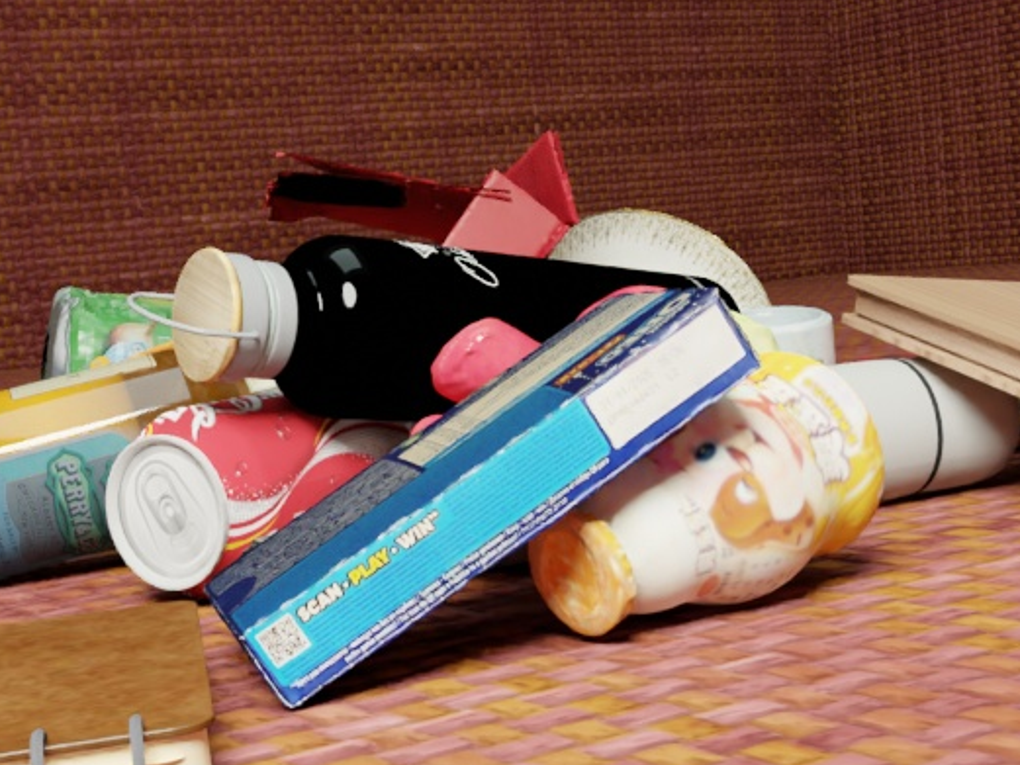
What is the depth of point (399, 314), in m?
0.591
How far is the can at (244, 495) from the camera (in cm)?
61.8
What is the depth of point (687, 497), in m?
0.472
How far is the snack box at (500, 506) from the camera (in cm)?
48.0
